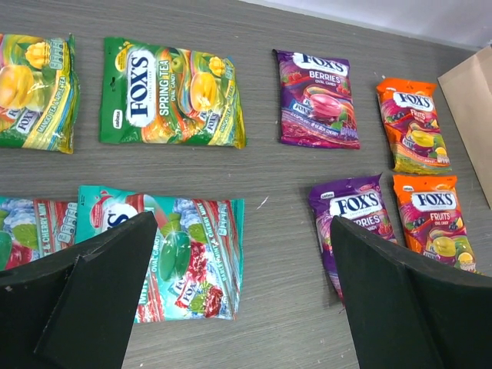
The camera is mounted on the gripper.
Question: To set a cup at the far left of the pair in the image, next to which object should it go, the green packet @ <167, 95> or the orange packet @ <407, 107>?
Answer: the green packet

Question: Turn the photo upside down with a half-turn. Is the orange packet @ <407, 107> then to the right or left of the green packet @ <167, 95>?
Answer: left

